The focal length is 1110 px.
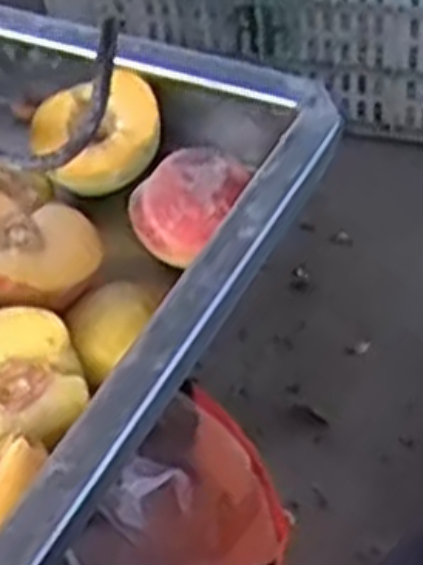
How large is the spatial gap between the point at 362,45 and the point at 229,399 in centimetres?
37.8

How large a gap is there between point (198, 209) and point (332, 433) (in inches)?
18.22

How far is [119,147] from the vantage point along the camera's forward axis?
1.790ft

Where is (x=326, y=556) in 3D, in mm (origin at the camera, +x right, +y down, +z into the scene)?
(88, 210, 848)

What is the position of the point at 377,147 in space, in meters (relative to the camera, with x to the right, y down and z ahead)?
(0.165, -0.134, 1.114)

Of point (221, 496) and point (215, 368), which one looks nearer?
point (221, 496)

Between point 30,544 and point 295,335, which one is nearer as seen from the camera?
point 30,544

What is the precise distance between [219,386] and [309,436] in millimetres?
89

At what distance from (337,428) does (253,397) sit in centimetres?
7.6

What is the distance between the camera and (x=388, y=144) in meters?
1.11

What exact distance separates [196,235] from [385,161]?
25.57 inches

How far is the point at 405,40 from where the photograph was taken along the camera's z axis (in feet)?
3.47

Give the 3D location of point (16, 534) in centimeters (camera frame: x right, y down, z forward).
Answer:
(-6.8, 8.8, 38.5)

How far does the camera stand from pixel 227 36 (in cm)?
112.2

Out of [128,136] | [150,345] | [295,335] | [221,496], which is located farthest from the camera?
[295,335]

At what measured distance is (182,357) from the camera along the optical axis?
43.8 centimetres

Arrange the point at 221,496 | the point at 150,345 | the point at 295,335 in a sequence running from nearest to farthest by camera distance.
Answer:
the point at 150,345 < the point at 221,496 < the point at 295,335

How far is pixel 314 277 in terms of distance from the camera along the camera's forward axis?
3.392ft

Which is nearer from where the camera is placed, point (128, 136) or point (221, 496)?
point (128, 136)

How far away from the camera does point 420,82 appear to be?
108.4cm

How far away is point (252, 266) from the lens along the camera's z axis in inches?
18.52

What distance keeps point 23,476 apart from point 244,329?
590 millimetres

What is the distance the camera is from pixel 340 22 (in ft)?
3.53
